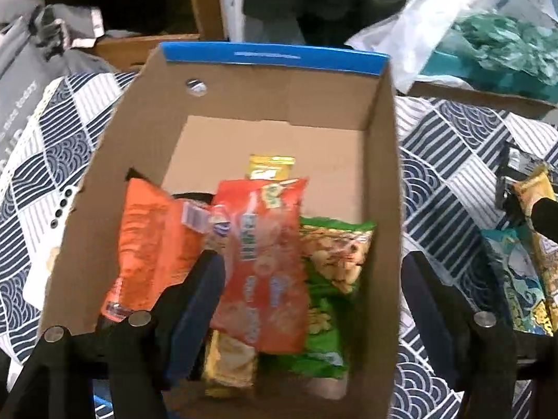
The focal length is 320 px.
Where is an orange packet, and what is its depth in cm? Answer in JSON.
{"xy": [262, 308], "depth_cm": 19.3}
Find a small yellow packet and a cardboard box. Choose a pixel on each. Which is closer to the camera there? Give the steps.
Small yellow packet: at (265, 167), depth ≈ 30.4 cm
Cardboard box: at (204, 106), depth ≈ 35.3 cm
Depths: 30.4 < 35.3
Closer to the camera: small yellow packet
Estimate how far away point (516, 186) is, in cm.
29.7
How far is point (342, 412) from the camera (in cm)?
21.0
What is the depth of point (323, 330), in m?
0.207
